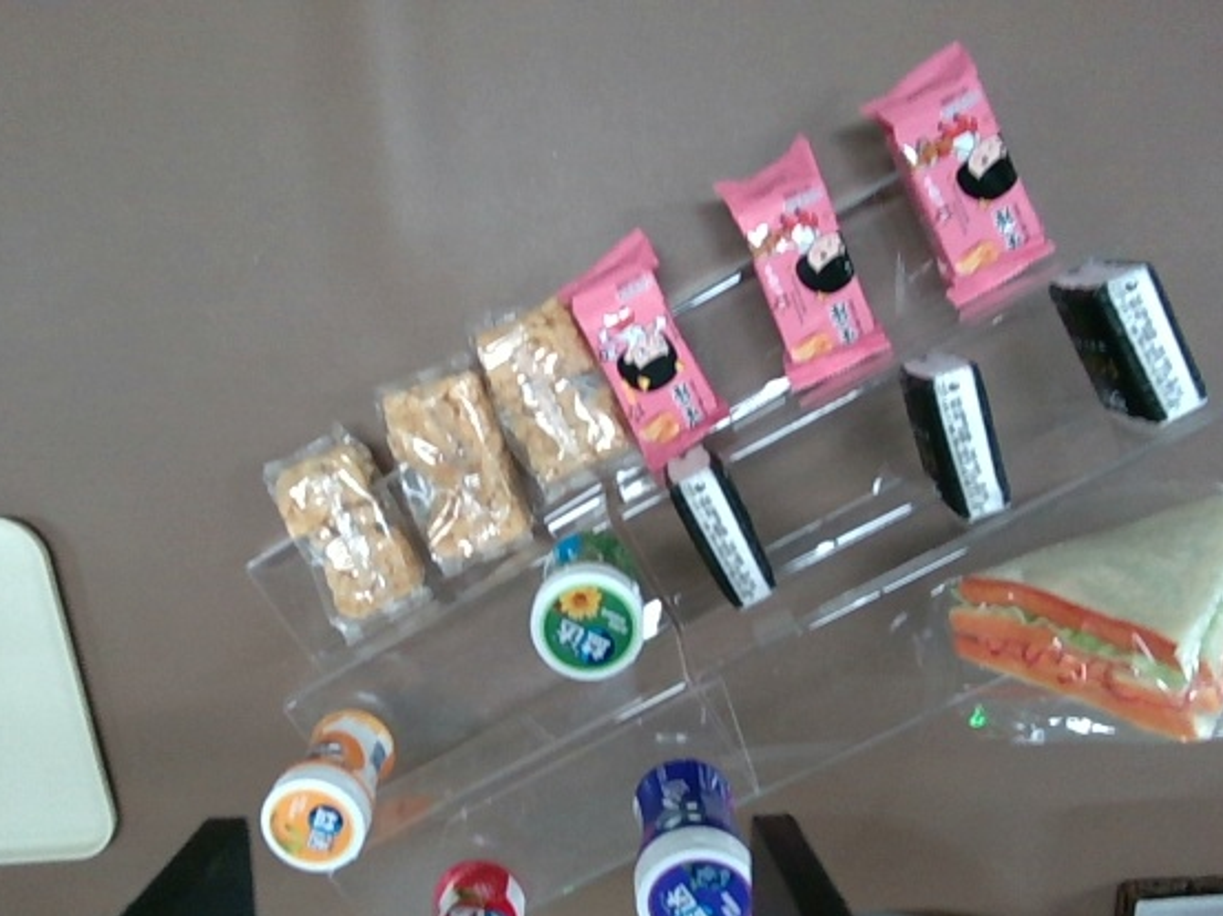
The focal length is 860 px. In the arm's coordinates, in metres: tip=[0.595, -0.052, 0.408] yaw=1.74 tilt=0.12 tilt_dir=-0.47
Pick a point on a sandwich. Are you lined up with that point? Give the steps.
Sandwich: at (1135, 618)
Going straight down, the gripper lands at: (593, 481)
Offset right in the picture ≈ 0.218 m
Offset up in the picture ≈ -0.025 m
Picture right, in the arm's axes = (cos(yaw), sin(yaw)) = (cos(1.74), sin(1.74)) = (-0.168, 0.986)
Picture up, in the arm's axes = (-sin(yaw), cos(yaw)) = (-0.986, -0.168)
Move = offset right × picture right + offset up × picture up = 0.218 × (-0.168, 0.986) + (-0.025) × (-0.986, -0.168) = (-0.012, 0.219) m
Target = tip + move = (0.595, -0.052) + (-0.012, 0.219) = (0.583, 0.167) m
Length of the move = √((-0.012)² + 0.219²) = 0.219 m
Lined up (within 0.02 m)? 0.219 ≥ 0.02, so no
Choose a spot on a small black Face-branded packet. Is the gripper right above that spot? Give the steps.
Small black Face-branded packet: at (1115, 310)
Going straight down, the gripper lands at: (593, 481)
Offset right in the picture ≈ 0.247 m
Offset up in the picture ≈ 0.093 m
Picture right, in the arm's axes = (cos(yaw), sin(yaw)) = (cos(1.74), sin(1.74)) = (-0.168, 0.986)
Picture up, in the arm's axes = (-sin(yaw), cos(yaw)) = (-0.986, -0.168)
Move = offset right × picture right + offset up × picture up = 0.247 × (-0.168, 0.986) + 0.093 × (-0.986, -0.168) = (-0.133, 0.228) m
Target = tip + move = (0.595, -0.052) + (-0.133, 0.228) = (0.462, 0.176) m
Length of the move = √((-0.133)² + 0.228²) = 0.264 m
Lined up (within 0.02 m)? 0.264 ≥ 0.02, so no
